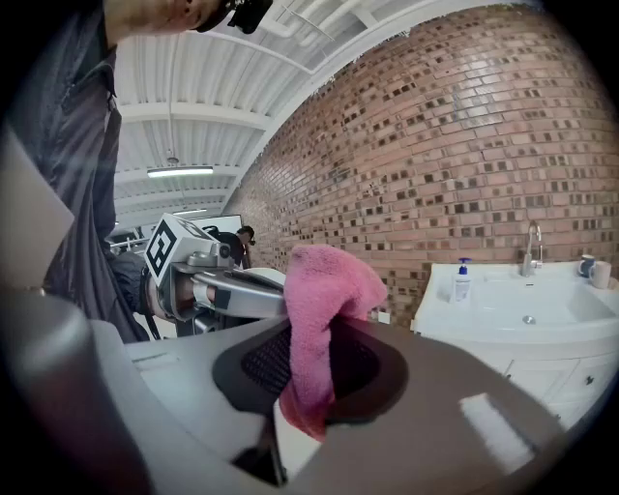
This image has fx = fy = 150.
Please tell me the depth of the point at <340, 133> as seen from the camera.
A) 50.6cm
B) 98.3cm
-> B)
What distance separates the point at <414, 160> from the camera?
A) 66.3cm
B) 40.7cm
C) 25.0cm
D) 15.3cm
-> A)
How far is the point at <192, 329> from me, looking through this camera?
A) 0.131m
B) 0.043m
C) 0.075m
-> A)
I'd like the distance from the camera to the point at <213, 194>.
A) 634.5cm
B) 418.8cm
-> B)
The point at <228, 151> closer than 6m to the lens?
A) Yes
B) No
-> A)
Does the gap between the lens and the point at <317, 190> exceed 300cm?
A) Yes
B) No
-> B)
